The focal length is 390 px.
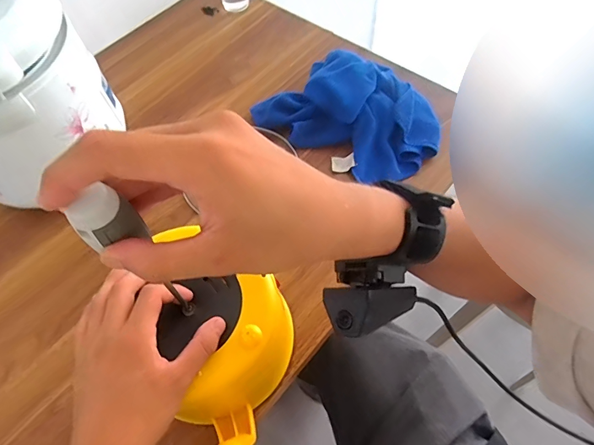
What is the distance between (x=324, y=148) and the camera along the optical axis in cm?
56.3

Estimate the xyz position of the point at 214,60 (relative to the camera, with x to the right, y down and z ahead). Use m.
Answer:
(-0.142, -0.278, 0.683)

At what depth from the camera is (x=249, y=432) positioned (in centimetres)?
36.7

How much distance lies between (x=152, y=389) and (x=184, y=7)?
742mm

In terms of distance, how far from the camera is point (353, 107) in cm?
54.4

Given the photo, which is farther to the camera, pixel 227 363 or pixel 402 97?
pixel 402 97

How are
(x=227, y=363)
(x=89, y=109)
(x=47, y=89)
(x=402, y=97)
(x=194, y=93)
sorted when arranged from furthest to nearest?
(x=194, y=93), (x=402, y=97), (x=89, y=109), (x=47, y=89), (x=227, y=363)

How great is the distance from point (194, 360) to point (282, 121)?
0.371 metres

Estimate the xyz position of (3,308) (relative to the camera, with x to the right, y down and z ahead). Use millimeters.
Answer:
(-350, 103, 464)

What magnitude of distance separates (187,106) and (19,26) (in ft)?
0.975

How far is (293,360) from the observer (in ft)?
1.361

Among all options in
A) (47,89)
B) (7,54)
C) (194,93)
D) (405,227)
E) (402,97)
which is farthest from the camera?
(194,93)

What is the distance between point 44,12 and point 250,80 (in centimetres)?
32.0

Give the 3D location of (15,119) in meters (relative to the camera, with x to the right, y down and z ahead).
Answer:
(-0.282, -0.103, 0.395)

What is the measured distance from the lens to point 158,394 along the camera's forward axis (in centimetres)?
26.8

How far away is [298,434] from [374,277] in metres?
0.977

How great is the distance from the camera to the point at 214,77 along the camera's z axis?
2.222 feet

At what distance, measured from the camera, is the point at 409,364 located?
1.785 ft

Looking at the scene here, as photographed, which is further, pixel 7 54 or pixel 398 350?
pixel 398 350

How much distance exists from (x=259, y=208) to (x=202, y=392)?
0.215m

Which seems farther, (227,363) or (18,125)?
(18,125)

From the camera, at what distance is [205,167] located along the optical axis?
0.160m

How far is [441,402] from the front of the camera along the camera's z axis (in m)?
0.507
